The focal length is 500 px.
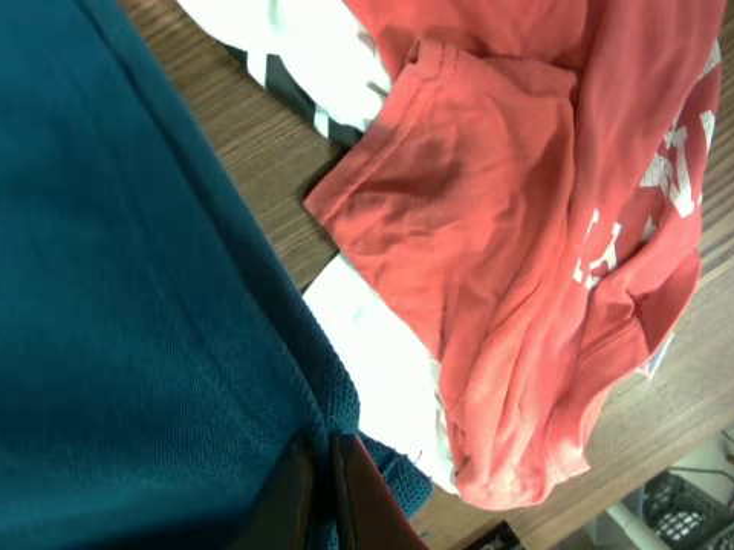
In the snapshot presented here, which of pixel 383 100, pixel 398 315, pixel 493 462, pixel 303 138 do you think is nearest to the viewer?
pixel 383 100

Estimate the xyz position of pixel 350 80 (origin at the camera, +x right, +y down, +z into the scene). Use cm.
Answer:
(-0.6, -7.4, 18.8)

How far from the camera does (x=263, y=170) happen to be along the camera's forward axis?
219 millimetres

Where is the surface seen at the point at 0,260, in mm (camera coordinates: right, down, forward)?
(-126, -5, 161)

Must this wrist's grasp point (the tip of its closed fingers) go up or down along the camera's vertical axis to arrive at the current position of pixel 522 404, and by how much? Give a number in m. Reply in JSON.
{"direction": "down", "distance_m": 0.039}

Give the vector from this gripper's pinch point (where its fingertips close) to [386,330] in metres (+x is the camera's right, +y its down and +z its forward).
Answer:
(0.017, -0.005, 0.168)

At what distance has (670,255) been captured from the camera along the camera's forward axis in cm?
25.4

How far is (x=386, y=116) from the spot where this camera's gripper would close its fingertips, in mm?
139

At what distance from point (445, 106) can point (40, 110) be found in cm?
14.5

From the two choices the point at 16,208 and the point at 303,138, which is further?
the point at 303,138

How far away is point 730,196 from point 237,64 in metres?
0.294

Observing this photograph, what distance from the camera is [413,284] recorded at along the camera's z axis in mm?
247

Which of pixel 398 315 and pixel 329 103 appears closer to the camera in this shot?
pixel 329 103

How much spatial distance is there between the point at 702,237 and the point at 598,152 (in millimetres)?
143

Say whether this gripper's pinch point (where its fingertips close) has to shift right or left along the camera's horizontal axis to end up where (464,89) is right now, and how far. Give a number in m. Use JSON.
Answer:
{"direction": "right", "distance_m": 0.043}

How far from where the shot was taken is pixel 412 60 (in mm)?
182

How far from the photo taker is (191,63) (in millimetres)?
195

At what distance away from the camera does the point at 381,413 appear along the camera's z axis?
0.285 metres

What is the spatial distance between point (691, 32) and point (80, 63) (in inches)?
9.16

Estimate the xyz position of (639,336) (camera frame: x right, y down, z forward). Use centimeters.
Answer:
(14.1, 3.2, 26.7)

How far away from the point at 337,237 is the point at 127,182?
0.321 feet

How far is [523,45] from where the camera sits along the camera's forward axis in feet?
0.632

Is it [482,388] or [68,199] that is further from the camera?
[482,388]

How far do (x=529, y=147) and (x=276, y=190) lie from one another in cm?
11.0

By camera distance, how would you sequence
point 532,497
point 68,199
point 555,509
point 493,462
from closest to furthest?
point 68,199
point 493,462
point 532,497
point 555,509

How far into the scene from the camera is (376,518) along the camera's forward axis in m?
0.062

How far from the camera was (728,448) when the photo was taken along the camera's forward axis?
178.2 centimetres
